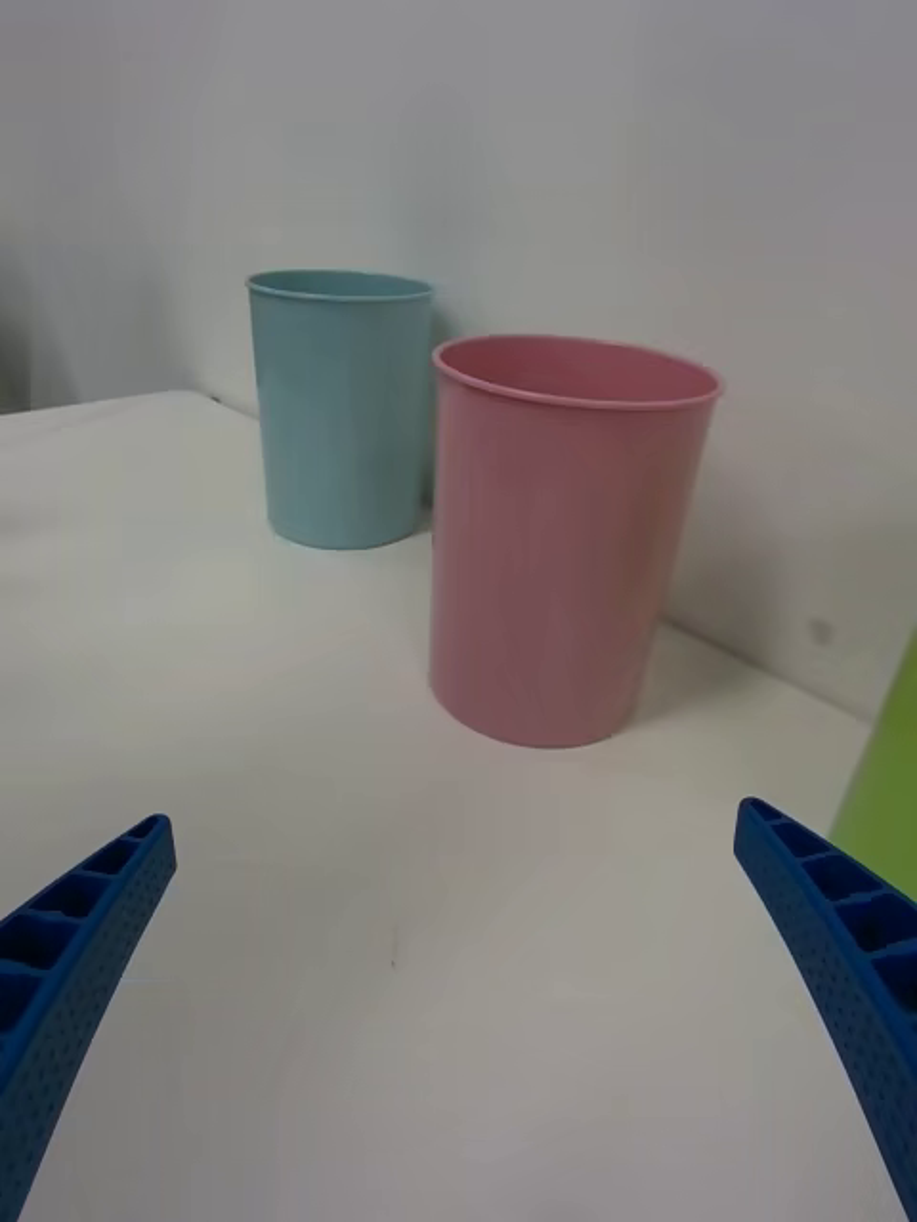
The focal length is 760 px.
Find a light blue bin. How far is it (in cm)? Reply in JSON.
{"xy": [342, 384], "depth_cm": 61.8}
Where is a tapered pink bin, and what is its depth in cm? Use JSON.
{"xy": [558, 516], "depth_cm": 39.1}
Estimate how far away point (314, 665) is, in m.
0.537
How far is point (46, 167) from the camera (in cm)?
124.6
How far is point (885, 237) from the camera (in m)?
0.430
